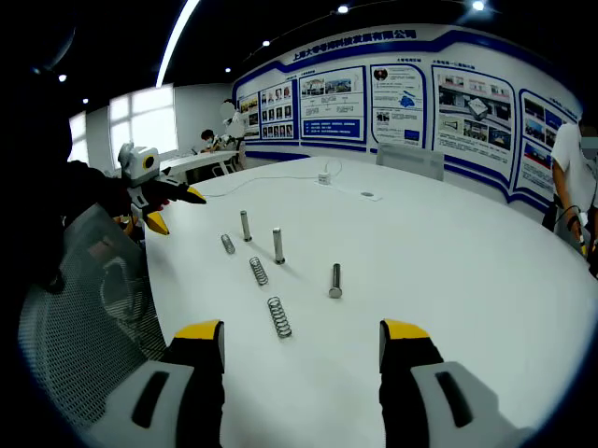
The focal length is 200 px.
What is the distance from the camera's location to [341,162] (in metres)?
1.10

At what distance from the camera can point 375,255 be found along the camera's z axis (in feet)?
1.03

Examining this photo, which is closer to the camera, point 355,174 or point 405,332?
point 405,332

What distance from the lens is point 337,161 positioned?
117.3 centimetres

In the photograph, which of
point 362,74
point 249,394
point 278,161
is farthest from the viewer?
point 278,161

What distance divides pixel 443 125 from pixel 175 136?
493.4 cm

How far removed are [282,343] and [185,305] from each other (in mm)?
142

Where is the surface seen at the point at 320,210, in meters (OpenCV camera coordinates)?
(0.044, -0.048, 0.479)

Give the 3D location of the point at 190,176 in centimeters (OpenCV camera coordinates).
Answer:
(-202.6, -95.7, 302.7)

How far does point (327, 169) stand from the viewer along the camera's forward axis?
929 mm

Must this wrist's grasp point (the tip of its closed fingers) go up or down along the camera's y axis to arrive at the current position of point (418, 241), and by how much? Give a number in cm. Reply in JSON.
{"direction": "up", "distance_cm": 3.9}

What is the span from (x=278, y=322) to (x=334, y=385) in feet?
0.30

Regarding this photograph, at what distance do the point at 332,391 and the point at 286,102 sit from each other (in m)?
3.62

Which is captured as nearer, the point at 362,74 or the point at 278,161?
the point at 362,74

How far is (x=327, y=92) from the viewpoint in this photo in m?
2.25

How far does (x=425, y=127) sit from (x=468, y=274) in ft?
6.74

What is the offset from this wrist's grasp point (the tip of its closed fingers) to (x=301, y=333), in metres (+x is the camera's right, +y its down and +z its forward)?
(-0.006, 0.050, 0.066)

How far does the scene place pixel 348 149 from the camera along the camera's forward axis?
96.58 inches

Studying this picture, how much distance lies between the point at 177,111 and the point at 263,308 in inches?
196.00

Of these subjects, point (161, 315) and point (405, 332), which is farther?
point (161, 315)

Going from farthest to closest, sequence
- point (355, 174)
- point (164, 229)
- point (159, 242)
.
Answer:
point (355, 174), point (159, 242), point (164, 229)

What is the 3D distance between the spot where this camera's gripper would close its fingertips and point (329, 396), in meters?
0.09

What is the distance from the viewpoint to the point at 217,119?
3974mm

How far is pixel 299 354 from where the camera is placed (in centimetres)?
16.9

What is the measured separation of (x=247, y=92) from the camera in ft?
11.51

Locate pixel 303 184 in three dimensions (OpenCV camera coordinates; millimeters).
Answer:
(1, -163, 689)

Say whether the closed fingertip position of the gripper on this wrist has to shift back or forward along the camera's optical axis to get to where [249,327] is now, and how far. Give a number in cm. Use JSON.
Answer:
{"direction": "forward", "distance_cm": 7.2}
